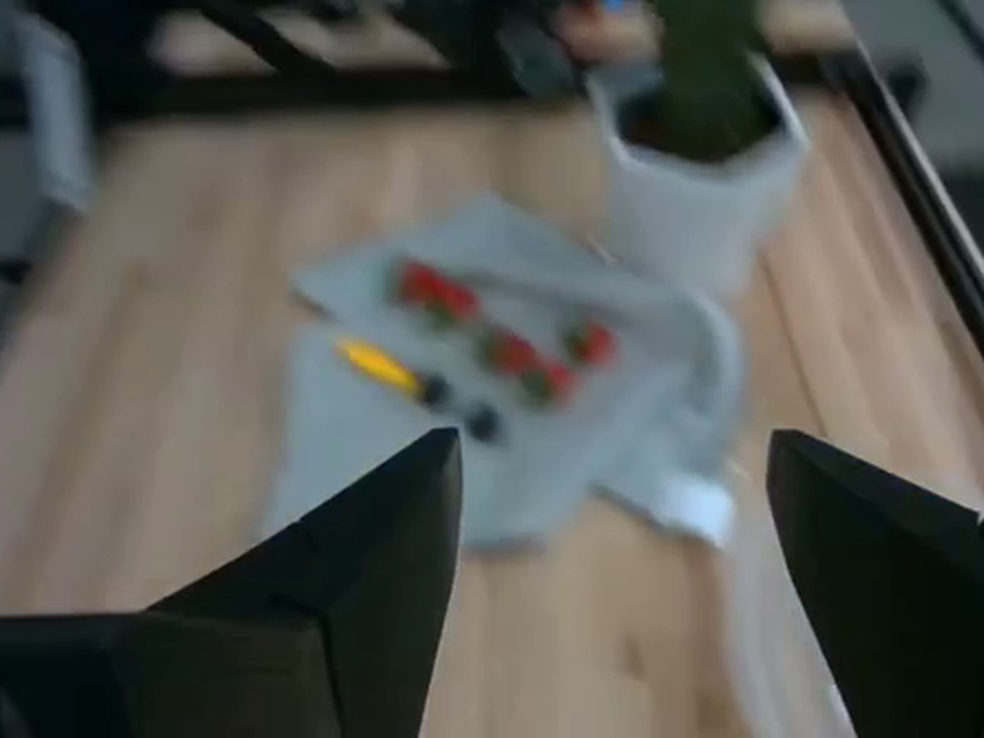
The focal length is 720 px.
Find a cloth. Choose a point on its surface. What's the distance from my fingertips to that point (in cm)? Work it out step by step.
Where the fingertips would meet: at (635, 461), depth ≈ 10.9 cm
Cloth: at (631, 443), depth ≈ 46.9 cm
Forward = object depth − fingertip depth = 46.9 − 10.9 = 36.0 cm
Right of the fingertips ≈ 3.2 cm
Down from the fingertips ≈ 4.9 cm
Total distance = √(forward² + right² + down²) = √(36.0² + 3.2² + 4.9²) = 36.5 cm
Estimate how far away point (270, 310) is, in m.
0.55
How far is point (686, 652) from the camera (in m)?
0.40
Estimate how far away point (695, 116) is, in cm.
44.4
